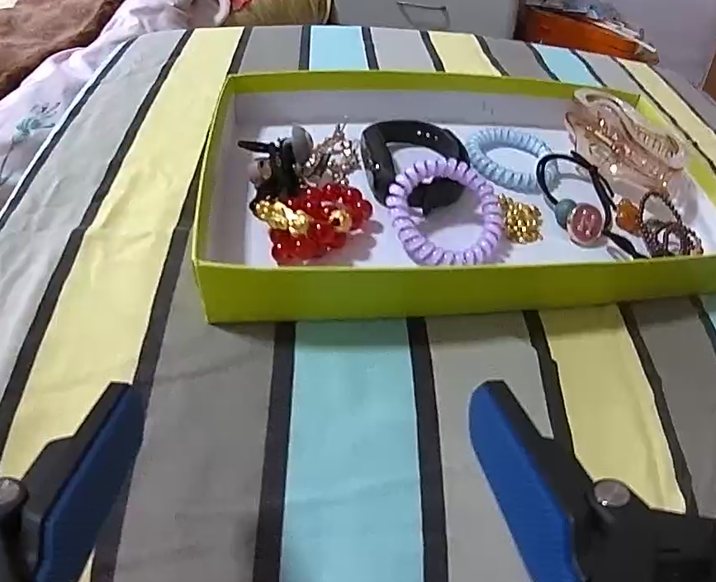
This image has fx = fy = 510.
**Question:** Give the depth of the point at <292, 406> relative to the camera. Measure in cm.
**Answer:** 17.7

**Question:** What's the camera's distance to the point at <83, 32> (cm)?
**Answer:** 51.4

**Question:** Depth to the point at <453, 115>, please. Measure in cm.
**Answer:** 30.1

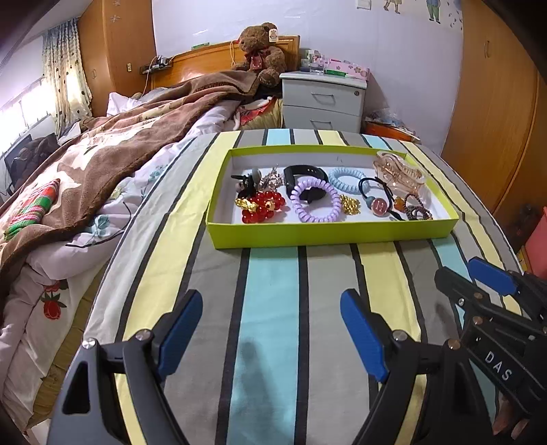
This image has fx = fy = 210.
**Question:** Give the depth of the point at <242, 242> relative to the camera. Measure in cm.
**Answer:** 19.1

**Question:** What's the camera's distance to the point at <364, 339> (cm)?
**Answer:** 7.8

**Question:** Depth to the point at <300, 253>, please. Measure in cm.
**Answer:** 19.3

